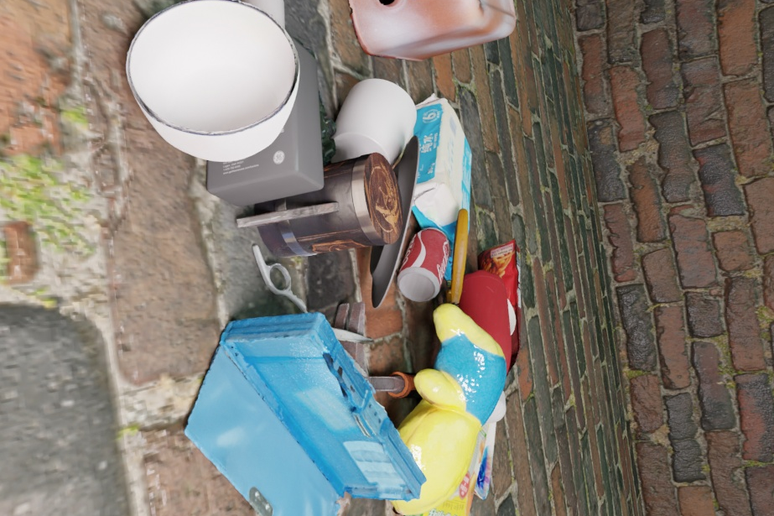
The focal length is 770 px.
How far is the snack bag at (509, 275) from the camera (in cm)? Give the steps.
Edge pixels: (506, 242), (511, 366)
Real size across the line of sight ≈ 19.7 cm
Size in pixels = √((511 - 506)² + (366 - 242)²) = 124 px
Distance = focal length × real size / size in pixels = 770 × 19.7 / 124 = 122.3 cm
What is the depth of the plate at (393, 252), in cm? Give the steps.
Edge pixels: (418, 139), (374, 307)
Real size across the line of sight ≈ 17.6 cm
Size in pixels = √((418 - 374)² + (307 - 139)²) = 174 px
Distance = focal length × real size / size in pixels = 770 × 17.6 / 174 = 77.9 cm
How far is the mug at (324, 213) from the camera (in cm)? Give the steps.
Edge pixels: (237, 220), (401, 198)
Real size across the line of sight ≈ 14.3 cm
Size in pixels = √((401 - 237)² + (220 - 198)²) = 165 px
Distance = focal length × real size / size in pixels = 770 × 14.3 / 165 = 66.7 cm
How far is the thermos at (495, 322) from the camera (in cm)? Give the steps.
Edge pixels: (469, 273), (502, 417)
Real size across the line of sight ≈ 19.3 cm
Size in pixels = √((502 - 469)² + (417 - 273)²) = 148 px
Distance = focal length × real size / size in pixels = 770 × 19.3 / 148 = 100.4 cm
